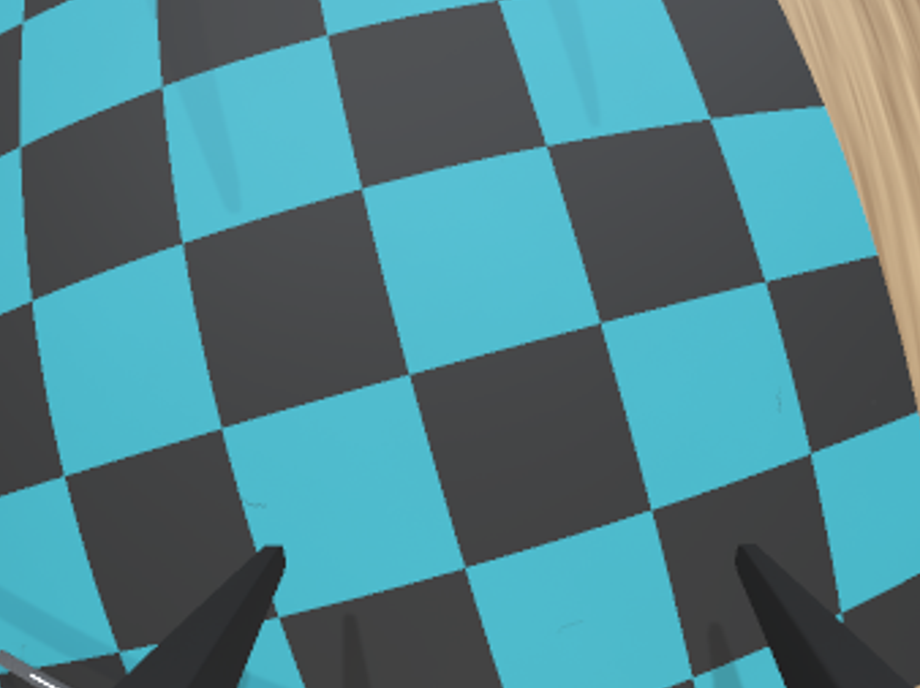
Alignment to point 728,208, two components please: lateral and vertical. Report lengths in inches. 1.9 to the right, then 1.9 up
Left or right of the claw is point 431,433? left
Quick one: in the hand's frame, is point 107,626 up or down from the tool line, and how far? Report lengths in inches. 1.2 down
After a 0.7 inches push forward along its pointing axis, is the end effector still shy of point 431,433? Yes
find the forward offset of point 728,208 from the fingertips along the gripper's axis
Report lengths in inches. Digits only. 2.4
